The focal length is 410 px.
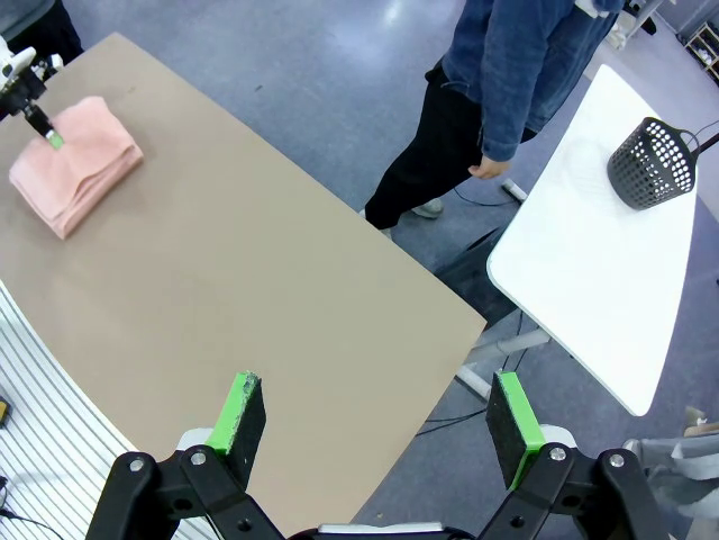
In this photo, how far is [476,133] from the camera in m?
0.910

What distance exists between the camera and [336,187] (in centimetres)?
179.1

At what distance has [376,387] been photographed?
27.36 inches

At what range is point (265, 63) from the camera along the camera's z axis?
193.4 cm

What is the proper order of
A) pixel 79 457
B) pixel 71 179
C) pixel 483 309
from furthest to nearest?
pixel 483 309, pixel 79 457, pixel 71 179

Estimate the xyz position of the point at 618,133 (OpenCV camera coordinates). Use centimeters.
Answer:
(86.6, -48.4, 111.1)

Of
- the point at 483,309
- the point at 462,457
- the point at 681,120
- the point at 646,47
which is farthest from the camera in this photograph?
the point at 646,47

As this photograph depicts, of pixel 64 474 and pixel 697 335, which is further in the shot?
pixel 697 335

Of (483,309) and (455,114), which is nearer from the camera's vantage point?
(455,114)

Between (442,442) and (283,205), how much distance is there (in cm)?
126.6

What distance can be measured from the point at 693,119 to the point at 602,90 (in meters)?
2.968

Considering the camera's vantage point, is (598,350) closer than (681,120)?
Yes

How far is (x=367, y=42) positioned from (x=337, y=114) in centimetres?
64.7

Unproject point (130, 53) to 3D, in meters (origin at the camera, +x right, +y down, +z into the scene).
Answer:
(-0.580, -0.566, 0.798)

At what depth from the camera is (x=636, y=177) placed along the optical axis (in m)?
0.913

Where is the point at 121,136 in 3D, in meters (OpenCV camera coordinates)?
(-0.456, -0.270, 0.651)

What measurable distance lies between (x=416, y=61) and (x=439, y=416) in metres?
1.949

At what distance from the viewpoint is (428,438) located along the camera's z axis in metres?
1.582

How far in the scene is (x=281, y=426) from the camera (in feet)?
2.098

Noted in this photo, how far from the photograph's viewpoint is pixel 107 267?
0.650 metres

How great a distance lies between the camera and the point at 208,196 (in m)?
0.734

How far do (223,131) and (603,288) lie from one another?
963 mm

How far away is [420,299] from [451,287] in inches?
39.04
